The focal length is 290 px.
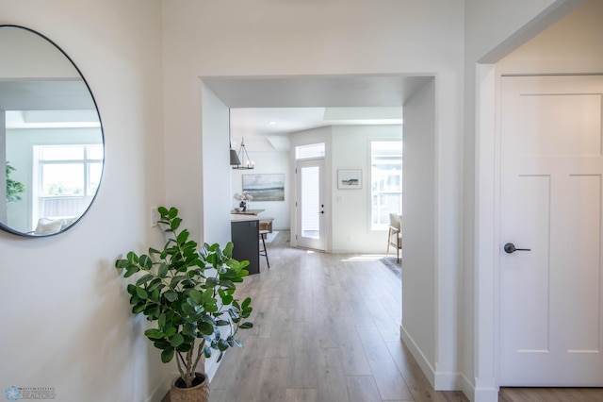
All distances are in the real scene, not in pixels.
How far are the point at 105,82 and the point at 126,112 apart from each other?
19cm

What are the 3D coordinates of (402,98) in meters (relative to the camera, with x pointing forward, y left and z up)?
(2.44, -0.86, 0.87)

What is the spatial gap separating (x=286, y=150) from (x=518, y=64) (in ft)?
26.3

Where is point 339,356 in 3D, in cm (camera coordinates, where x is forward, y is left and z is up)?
(235, -31, -127)

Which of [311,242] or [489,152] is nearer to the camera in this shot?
[489,152]

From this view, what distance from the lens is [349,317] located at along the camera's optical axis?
3.06 m

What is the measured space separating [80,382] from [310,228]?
220 inches

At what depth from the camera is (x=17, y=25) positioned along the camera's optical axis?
0.96 metres

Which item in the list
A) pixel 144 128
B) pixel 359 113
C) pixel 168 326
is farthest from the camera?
pixel 359 113

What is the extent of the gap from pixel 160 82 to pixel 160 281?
1.32m

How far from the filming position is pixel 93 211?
1.32 meters

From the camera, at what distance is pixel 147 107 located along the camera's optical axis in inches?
69.8

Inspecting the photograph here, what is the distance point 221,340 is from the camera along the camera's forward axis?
1.59 metres

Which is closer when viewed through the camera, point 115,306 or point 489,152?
point 115,306

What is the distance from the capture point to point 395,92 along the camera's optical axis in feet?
7.45

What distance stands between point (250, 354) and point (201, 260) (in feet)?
3.99

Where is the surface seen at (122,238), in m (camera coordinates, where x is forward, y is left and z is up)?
(1.52, 0.96, -0.20)

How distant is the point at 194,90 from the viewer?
1.98 meters

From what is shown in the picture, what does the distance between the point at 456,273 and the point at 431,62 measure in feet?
4.70

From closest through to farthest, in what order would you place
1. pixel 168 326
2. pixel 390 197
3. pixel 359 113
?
pixel 168 326 → pixel 359 113 → pixel 390 197

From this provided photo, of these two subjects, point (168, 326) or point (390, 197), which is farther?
point (390, 197)

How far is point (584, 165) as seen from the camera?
187cm

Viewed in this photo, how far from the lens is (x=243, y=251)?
463 centimetres
